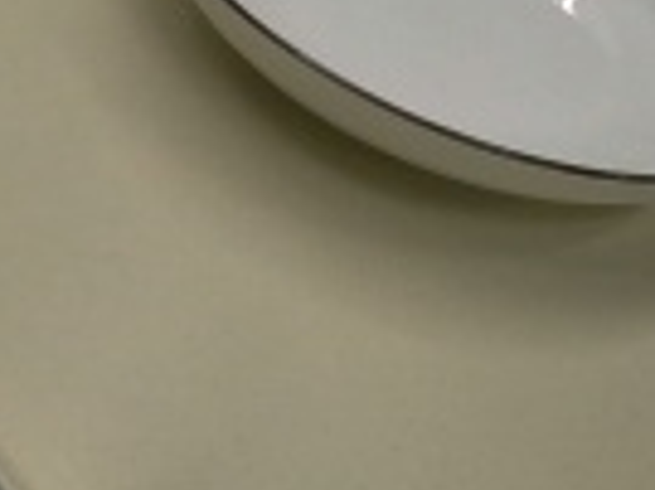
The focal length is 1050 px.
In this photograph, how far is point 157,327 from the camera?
8.25 inches

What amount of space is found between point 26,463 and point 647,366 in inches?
5.43

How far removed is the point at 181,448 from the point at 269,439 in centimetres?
1.7

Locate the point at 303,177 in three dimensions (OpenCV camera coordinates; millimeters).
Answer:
(-7, -16, 251)

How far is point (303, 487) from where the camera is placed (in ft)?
0.644

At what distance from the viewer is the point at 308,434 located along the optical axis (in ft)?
0.672

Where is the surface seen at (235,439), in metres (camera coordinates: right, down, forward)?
(-0.018, 0.036, 0.198)

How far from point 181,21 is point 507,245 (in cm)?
10.1

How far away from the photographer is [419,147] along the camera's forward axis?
24.0 cm

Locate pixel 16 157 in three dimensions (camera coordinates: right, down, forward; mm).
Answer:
(-69, -19, 227)

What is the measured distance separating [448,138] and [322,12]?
0.071m

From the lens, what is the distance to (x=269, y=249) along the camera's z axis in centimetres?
23.2

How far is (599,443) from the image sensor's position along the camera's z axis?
226mm

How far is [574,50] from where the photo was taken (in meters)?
0.315

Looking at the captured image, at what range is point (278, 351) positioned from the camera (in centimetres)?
21.5

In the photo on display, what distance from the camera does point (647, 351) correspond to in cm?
24.8
